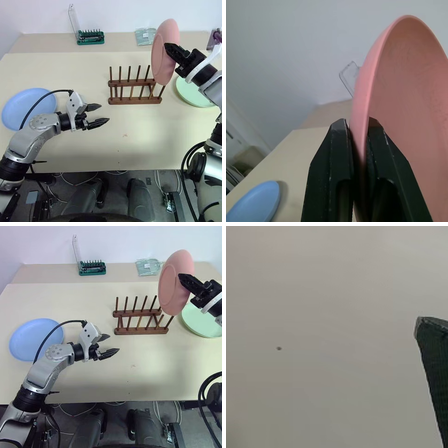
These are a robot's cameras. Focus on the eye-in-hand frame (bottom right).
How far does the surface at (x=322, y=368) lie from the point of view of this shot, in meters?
0.169 meters or so.

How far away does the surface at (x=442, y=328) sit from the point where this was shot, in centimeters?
9.7 centimeters from the camera.

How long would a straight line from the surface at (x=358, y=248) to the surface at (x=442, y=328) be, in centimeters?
Roughly 12.7 centimeters in a straight line.

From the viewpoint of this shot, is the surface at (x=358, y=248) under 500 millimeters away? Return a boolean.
true

